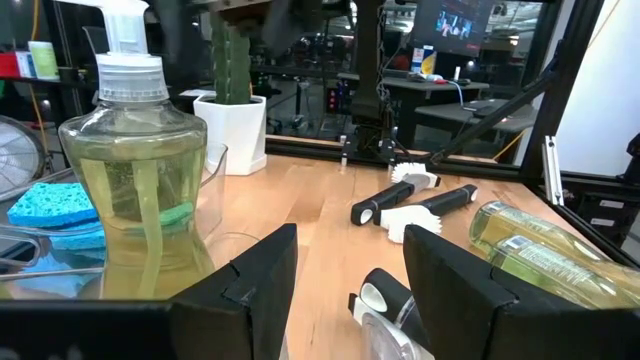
I need to move sideways to line up with the sponge at pixel [54, 205], and the move is 27cm left.
Along its own axes, the gripper should go toward the bottle at pixel [134, 144] by 9cm left and 2cm up.
The along-axis distance from the fingertips to the sponge at pixel [54, 205] works out to 19cm.
